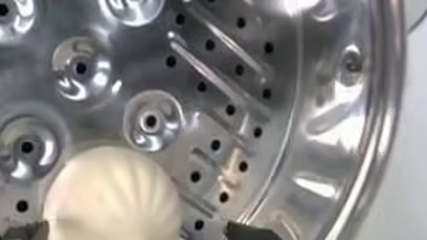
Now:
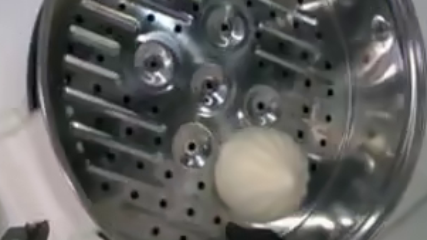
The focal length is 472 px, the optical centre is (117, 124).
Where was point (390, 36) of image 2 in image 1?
[361, 80]
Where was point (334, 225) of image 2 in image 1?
out of view
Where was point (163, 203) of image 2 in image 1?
out of view
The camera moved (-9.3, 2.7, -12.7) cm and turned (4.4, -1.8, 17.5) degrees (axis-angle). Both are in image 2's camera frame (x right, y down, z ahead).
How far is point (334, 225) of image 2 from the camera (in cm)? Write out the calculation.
Same point in image 1: out of view, so can't triangulate
Depth by eye ~ 36.4 cm
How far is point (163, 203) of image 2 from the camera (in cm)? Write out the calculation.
Same point in image 1: out of view, so can't triangulate
Depth by eye ~ 37.3 cm
